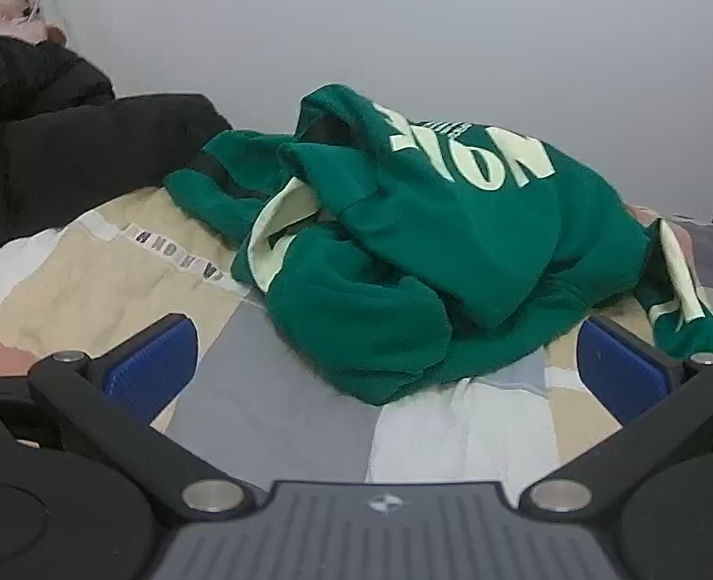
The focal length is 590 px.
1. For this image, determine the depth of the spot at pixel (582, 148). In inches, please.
About 71.2 inches.
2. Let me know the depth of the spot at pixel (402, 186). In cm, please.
Depth: 59.2 centimeters.
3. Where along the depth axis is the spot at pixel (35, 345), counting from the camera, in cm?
Close to 48.0 centimeters.
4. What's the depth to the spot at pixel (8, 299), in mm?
522 millimeters from the camera.
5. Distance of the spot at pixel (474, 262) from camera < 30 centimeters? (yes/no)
no
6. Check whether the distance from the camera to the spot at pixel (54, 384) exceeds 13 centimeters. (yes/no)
no
